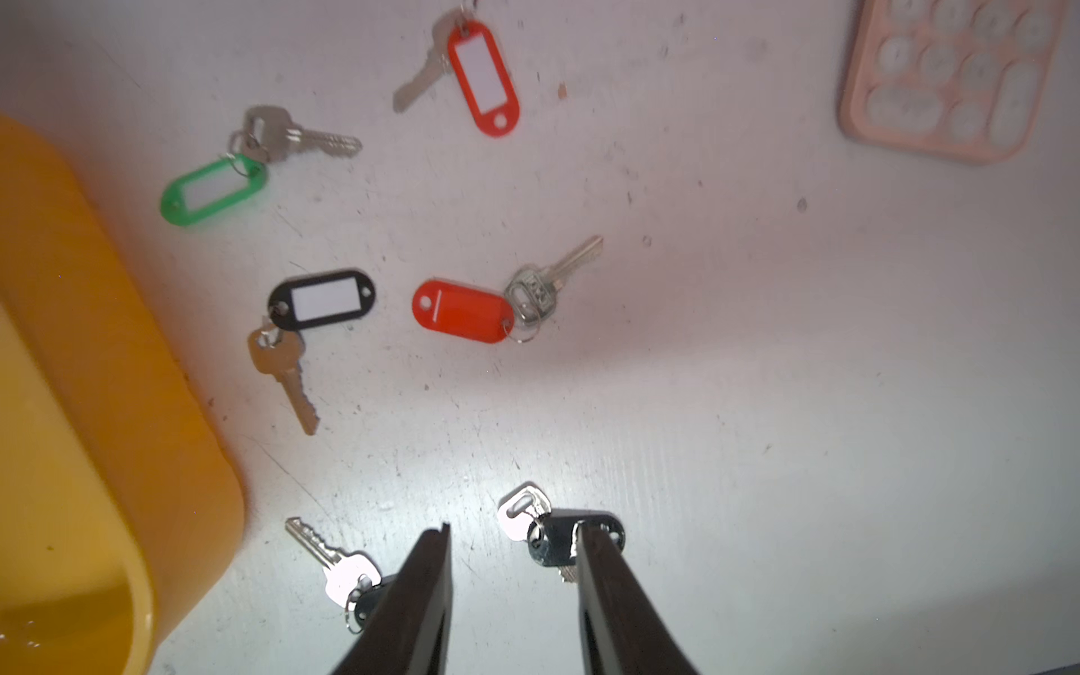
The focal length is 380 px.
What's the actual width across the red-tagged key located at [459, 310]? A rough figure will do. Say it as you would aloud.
two centimetres
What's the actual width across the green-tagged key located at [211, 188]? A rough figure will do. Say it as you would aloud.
two centimetres
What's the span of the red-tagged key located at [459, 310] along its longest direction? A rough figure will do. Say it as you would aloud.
five centimetres
